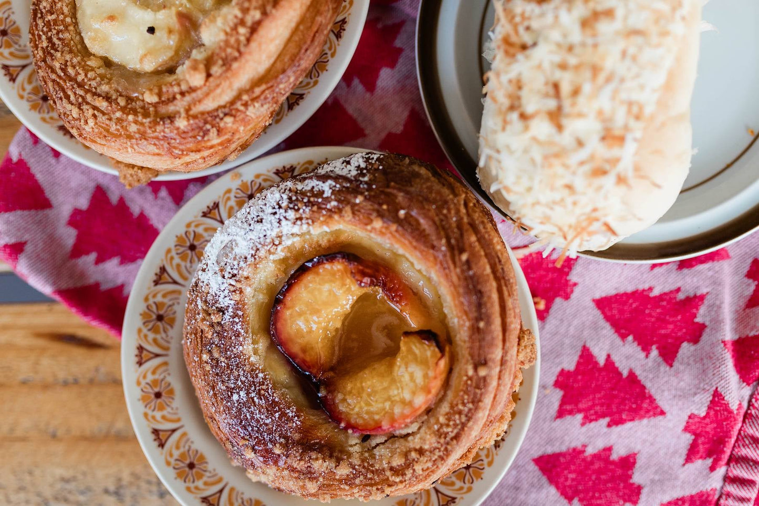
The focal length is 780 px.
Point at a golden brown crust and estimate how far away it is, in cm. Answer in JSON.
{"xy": [326, 227], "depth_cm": 26.0}
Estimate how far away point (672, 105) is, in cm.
23.7
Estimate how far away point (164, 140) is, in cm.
26.4
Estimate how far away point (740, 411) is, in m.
0.321
